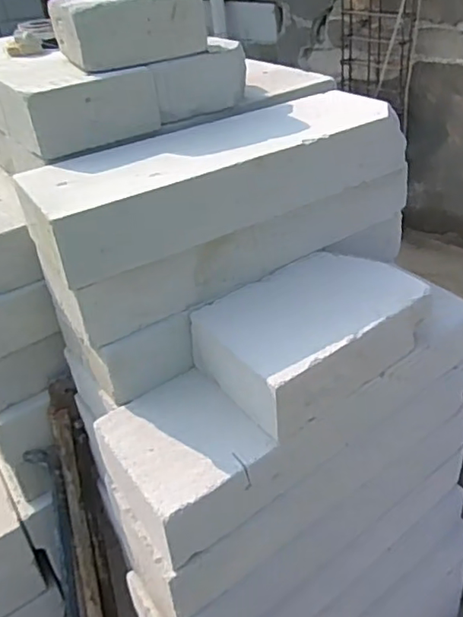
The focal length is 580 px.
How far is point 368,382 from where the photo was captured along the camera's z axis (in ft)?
2.77

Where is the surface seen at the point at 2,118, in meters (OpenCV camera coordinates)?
(-0.394, -0.330, 0.998)

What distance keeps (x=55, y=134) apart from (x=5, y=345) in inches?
14.26

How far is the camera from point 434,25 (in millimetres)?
2462

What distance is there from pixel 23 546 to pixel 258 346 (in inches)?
25.39

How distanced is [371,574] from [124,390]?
0.59 metres

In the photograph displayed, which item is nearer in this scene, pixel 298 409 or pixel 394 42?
pixel 298 409

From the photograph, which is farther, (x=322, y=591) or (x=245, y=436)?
(x=322, y=591)

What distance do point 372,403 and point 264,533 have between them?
23.4 centimetres

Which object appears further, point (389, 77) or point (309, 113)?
point (389, 77)

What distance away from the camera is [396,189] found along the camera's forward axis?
1.00m

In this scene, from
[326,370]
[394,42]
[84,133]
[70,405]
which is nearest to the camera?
[326,370]

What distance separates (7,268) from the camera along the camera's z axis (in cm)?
95.5

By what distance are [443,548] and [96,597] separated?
0.69 meters

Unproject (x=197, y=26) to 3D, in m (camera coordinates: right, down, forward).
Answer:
(-0.056, -0.454, 0.897)

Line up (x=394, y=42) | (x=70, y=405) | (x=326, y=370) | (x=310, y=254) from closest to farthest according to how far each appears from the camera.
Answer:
(x=326, y=370)
(x=310, y=254)
(x=70, y=405)
(x=394, y=42)

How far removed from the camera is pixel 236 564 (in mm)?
828

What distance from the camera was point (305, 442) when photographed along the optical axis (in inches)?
31.55

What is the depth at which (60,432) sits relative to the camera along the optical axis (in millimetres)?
1071

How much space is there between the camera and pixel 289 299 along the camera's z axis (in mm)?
927

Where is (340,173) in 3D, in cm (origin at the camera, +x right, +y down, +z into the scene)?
(17.4, -21.7, 90.5)

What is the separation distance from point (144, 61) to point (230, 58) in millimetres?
164

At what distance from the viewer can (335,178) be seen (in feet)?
2.96
